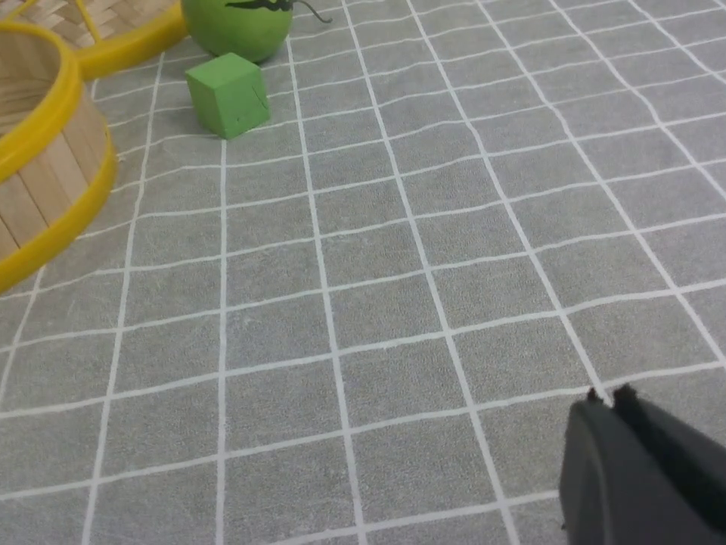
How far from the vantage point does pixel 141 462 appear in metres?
0.26

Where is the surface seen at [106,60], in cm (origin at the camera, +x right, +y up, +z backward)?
(-19.2, 15.9, -51.3)

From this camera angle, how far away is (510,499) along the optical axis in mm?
235

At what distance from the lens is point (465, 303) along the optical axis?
0.997 feet

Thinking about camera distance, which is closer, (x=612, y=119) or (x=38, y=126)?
(x=38, y=126)

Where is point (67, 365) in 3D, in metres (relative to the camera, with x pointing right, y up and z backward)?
(-0.133, -0.042, -0.305)

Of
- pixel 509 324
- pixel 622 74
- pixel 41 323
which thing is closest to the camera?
pixel 509 324

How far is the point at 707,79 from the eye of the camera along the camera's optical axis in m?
0.41

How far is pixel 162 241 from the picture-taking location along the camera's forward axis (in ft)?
1.19

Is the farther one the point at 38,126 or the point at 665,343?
the point at 38,126

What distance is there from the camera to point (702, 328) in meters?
0.28

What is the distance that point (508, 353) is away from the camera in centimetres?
28.0

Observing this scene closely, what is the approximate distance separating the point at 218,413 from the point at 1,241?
0.510 feet

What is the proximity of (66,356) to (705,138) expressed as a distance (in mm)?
339

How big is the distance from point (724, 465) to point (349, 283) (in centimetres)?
23.7

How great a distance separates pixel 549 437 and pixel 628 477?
16.7cm

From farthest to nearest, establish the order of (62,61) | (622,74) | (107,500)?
(622,74) > (62,61) > (107,500)

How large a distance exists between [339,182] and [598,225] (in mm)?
138

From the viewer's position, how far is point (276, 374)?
0.940 ft

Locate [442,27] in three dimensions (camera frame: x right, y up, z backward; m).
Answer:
(0.058, 0.178, -0.506)

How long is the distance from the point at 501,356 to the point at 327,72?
0.28 m

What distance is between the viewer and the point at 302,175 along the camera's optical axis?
1.284ft

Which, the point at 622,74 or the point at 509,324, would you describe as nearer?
the point at 509,324
